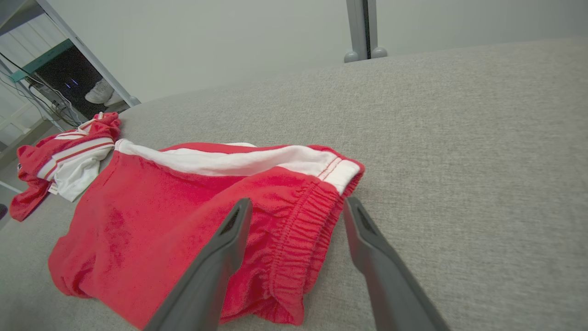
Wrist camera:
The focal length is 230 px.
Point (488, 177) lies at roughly 5.7in from the camera.
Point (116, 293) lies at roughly 6.7in from the camera.
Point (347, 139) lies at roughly 8.1in from the camera.
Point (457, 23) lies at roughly 19.1in from the camera.
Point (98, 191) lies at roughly 10.2in from the camera.
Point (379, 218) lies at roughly 6.0in from the camera.
